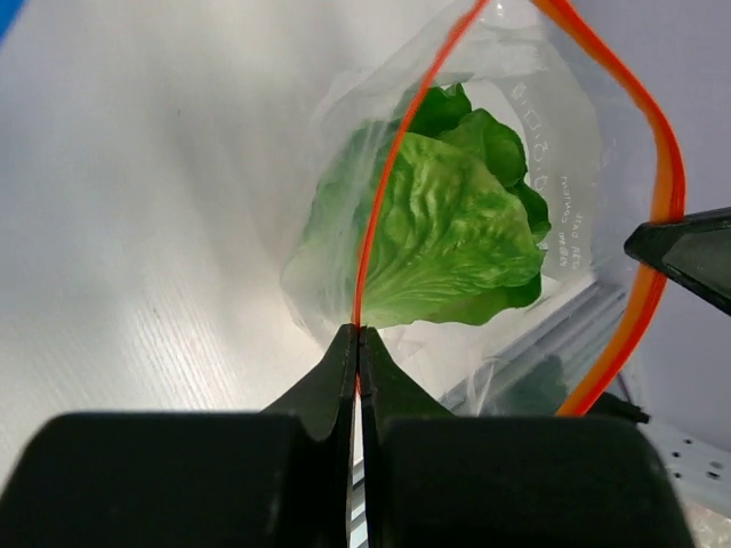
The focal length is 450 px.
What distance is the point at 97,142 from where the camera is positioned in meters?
0.306

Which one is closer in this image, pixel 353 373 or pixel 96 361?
pixel 353 373

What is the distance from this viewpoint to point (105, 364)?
31.3 cm

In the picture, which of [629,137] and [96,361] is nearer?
[96,361]

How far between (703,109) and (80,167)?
0.680 meters

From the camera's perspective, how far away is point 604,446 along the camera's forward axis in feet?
0.104

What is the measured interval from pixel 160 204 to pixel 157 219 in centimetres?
1.1

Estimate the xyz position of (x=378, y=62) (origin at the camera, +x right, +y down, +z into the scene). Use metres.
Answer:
(0.011, -0.212, 0.435)

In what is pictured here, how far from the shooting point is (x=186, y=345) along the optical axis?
34.4 cm

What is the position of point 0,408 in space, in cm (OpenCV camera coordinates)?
(-23.4, 8.3, 28.1)

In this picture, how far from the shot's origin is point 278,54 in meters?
0.377

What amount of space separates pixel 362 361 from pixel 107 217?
0.278 metres

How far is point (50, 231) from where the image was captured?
292 mm

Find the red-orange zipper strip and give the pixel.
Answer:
[666,171]

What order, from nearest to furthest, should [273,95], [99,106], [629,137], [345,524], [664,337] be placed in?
[345,524] < [99,106] < [273,95] < [629,137] < [664,337]

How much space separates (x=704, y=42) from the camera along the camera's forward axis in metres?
0.528

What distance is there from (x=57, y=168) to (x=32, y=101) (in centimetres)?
4.4

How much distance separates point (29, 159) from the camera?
11.21 inches
